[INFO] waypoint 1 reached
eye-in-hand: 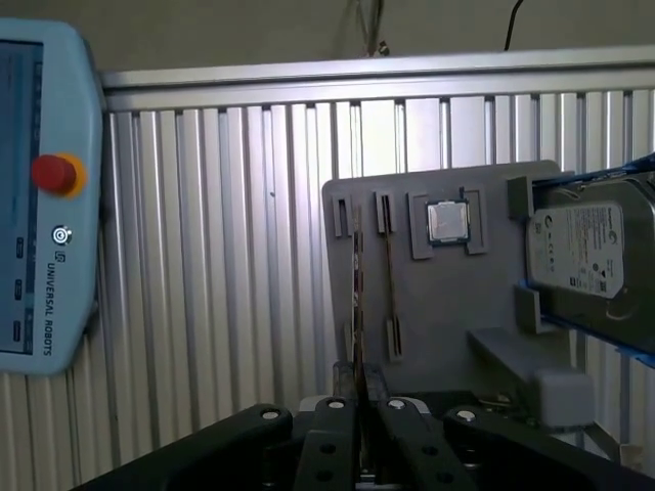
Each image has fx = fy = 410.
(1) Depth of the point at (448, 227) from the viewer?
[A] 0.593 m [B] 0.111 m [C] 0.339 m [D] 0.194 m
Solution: C
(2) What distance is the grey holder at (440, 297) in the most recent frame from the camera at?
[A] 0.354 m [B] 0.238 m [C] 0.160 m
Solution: A
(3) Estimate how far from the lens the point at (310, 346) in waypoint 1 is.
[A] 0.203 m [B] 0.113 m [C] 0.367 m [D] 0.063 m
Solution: C
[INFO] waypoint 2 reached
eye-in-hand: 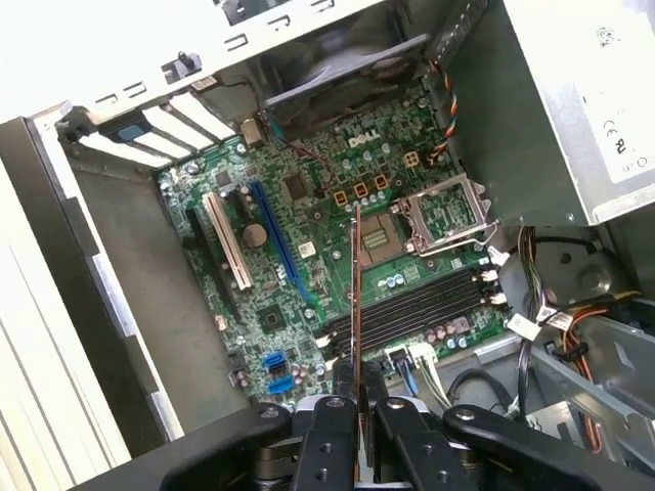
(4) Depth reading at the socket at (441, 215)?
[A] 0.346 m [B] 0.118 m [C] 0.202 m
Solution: A
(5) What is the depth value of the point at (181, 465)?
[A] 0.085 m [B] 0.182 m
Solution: A
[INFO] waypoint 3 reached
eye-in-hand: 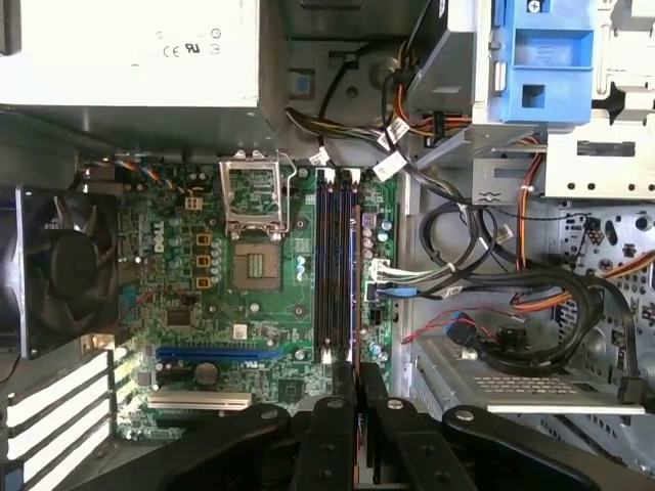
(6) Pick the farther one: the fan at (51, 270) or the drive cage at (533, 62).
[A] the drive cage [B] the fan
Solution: B
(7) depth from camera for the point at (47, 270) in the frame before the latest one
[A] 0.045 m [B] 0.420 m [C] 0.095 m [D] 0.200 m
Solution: D
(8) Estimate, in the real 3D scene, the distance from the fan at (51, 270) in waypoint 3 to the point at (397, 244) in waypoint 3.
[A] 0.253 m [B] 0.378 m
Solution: A
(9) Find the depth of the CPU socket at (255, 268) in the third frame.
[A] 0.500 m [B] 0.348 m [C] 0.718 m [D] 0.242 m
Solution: B
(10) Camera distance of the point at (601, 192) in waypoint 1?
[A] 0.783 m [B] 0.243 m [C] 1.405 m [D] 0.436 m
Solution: B
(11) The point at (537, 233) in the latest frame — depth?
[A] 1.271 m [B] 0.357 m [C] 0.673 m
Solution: B
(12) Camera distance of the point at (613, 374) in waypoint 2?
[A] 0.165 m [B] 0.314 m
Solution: B
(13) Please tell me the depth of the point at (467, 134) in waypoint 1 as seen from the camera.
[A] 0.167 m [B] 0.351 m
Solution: B
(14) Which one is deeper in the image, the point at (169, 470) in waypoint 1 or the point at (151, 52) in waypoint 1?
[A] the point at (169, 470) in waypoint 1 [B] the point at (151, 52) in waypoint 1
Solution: B
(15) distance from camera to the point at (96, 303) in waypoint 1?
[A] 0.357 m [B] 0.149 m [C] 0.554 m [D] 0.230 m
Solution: A
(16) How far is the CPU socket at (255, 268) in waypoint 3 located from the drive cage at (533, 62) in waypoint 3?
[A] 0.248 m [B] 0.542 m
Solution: A
